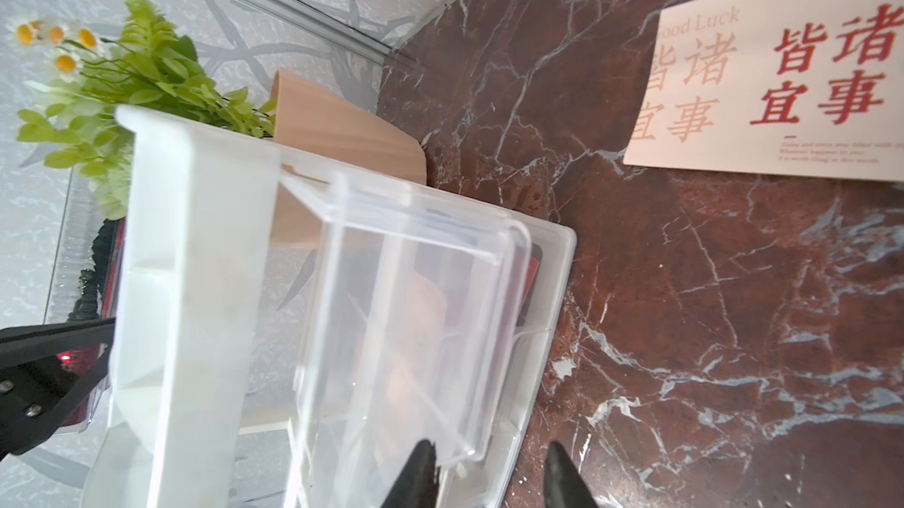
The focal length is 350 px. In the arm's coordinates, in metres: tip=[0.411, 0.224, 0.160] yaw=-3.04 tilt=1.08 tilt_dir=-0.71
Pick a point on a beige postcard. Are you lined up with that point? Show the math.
Beige postcard: pixel (823, 71)
Spot straight below the gripper: (712, 402)
Offset right in the image ≈ 0.066 m
Offset up in the image ≈ 0.146 m
Image right, in the arm's axes = (cos(yaw), sin(yaw)) = (cos(-3.04), sin(-3.04)) = (-0.995, -0.101)
Image up, in the arm's axes = (-sin(yaw), cos(yaw)) = (0.101, -0.995)
Move = offset right × image right + offset up × image up = 0.066 × (-0.995, -0.101) + 0.146 × (0.101, -0.995) = (-0.051, -0.152) m
Goal = tip + move = (0.411, 0.224) + (-0.051, -0.152) = (0.360, 0.072) m
Distance to move = √((-0.051)² + (-0.152)²) = 0.160 m
Lined up (within 0.02 m)? 0.160 ≥ 0.02, so no
